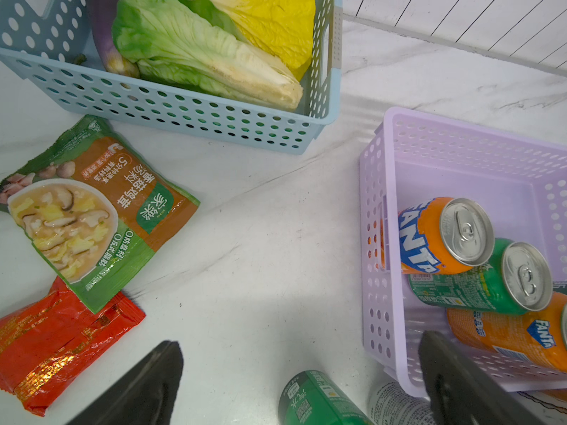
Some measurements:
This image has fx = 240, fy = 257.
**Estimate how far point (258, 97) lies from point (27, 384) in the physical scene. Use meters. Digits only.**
0.289

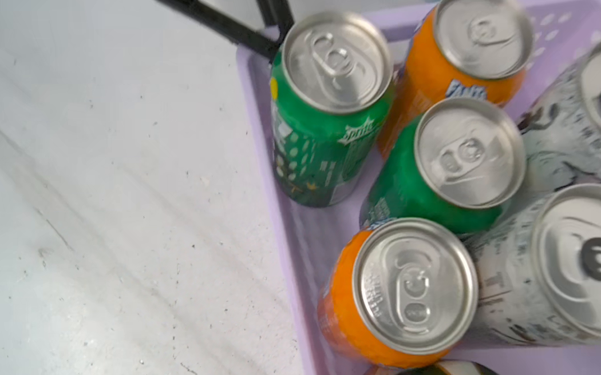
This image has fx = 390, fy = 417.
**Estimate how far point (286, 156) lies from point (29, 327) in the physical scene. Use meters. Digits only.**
0.198

